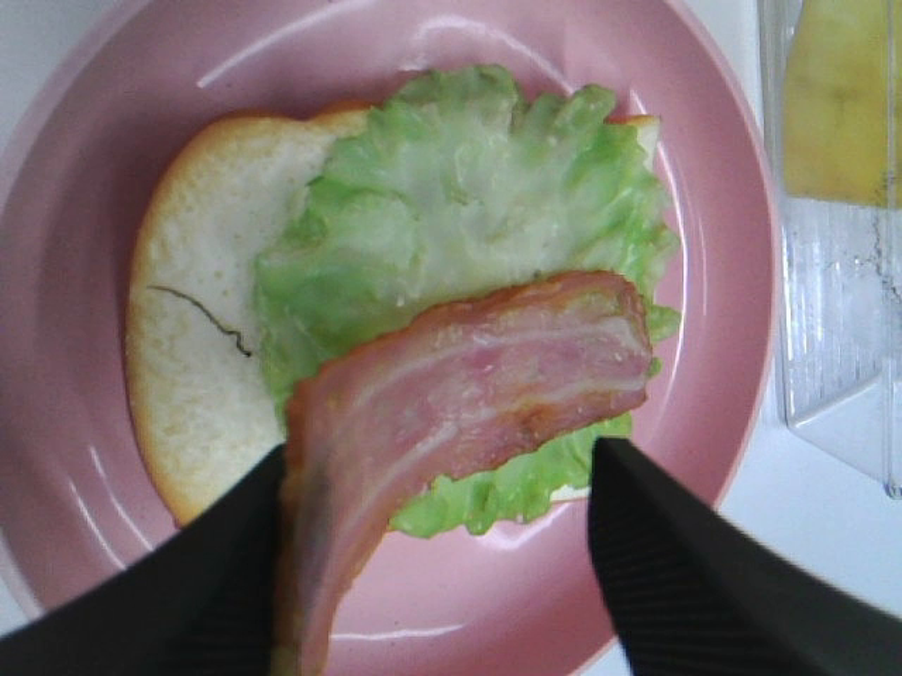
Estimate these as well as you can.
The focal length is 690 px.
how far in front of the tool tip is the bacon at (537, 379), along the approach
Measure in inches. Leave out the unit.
2.1

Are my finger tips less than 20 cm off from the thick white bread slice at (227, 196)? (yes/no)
yes

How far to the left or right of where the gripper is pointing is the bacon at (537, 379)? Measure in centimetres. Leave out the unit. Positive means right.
+2.3

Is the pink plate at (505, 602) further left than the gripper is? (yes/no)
no

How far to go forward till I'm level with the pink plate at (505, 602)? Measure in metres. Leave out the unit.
0.067

